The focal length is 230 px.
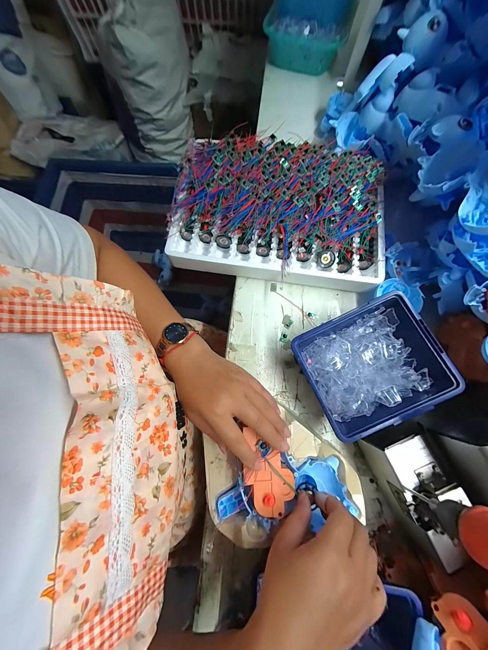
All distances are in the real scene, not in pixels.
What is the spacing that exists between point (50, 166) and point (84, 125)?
0.828ft

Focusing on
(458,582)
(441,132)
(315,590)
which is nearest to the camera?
(315,590)

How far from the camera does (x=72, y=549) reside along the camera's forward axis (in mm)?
149

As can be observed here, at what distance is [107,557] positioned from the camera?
0.162 m

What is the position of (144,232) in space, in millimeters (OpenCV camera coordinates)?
(-502, -469, 1138)

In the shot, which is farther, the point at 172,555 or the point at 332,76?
the point at 332,76

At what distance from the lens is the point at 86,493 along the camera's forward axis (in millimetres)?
162

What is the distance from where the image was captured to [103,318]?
0.194 meters

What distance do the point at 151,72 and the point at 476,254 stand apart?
0.990 meters

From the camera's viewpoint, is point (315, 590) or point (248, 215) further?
point (248, 215)

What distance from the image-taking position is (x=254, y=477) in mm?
253

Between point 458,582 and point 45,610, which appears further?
point 458,582

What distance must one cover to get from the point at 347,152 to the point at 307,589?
1.787 ft

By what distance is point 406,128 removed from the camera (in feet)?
1.160

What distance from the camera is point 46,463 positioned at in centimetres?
14.9

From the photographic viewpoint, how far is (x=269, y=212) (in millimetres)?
364

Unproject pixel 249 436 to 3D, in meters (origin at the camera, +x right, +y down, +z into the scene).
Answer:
(0.006, 0.130, 0.265)

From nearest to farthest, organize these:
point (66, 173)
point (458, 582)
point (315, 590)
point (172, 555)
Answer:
1. point (315, 590)
2. point (458, 582)
3. point (172, 555)
4. point (66, 173)

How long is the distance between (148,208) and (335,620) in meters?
1.233

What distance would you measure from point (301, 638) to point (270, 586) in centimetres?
3.3

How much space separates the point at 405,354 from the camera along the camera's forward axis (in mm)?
311

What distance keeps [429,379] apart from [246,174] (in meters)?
0.407

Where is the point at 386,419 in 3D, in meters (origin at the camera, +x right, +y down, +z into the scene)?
(0.175, 0.116, 0.279)
